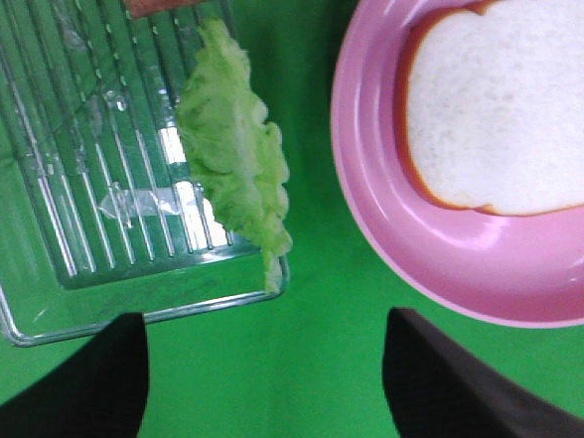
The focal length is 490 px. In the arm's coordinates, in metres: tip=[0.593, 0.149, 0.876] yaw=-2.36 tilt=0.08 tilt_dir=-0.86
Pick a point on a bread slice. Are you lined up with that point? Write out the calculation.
Bread slice: pixel (490, 94)
Going straight down, the gripper lands at: (258, 203)
Gap right in the picture ≈ 0.104 m
Gap up in the picture ≈ 0.058 m
Picture right, in the arm's axes = (cos(yaw), sin(yaw)) = (cos(-2.36), sin(-2.36)) = (-0.710, -0.704)
Picture up, in the arm's axes = (-sin(yaw), cos(yaw)) = (0.704, -0.710)
Move = gap right × picture right + gap up × picture up = 0.104 × (-0.710, -0.704) + 0.058 × (0.704, -0.710) = (-0.033, -0.114) m
Target = tip + move = (0.593, 0.149) + (-0.033, -0.114) = (0.560, 0.035) m
Distance to move = √((-0.033)² + (-0.114)²) = 0.119 m
Lined up (within 0.02 m)? 0.119 ≥ 0.02, so no
